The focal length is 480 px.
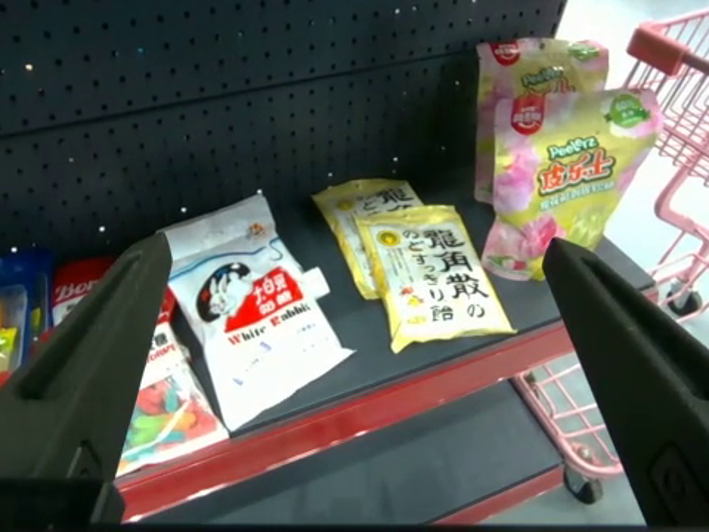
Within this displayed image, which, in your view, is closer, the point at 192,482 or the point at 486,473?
the point at 192,482

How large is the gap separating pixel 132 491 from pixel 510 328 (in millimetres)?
390

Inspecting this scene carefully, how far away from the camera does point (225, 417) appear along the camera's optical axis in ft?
1.402

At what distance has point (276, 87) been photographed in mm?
534

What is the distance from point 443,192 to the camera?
66.5 centimetres

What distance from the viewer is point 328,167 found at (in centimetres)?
63.2

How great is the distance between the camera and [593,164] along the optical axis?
505 mm

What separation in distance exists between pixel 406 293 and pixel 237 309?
6.94 inches

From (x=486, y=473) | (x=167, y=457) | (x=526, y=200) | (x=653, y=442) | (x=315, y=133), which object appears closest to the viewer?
(x=653, y=442)

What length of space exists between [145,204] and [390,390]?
350mm

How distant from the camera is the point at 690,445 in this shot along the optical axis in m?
0.081

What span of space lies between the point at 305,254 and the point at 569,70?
38.9cm

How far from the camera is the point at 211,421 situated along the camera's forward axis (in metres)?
0.421

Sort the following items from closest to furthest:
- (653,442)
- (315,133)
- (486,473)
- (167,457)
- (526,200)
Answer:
(653,442)
(167,457)
(526,200)
(315,133)
(486,473)

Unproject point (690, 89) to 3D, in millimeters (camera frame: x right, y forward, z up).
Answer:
(364, 554, 192)

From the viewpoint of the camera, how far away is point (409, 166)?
2.252ft

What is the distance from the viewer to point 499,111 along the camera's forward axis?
477 mm

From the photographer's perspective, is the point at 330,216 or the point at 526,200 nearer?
the point at 526,200

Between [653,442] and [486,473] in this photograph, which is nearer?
[653,442]

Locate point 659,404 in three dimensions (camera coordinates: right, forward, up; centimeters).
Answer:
(5.3, 8.8, -2.4)

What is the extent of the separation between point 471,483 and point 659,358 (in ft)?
2.617

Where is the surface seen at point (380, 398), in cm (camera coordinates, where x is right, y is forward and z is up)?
(2.4, 47.4, -13.0)

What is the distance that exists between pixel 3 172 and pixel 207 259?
8.68 inches
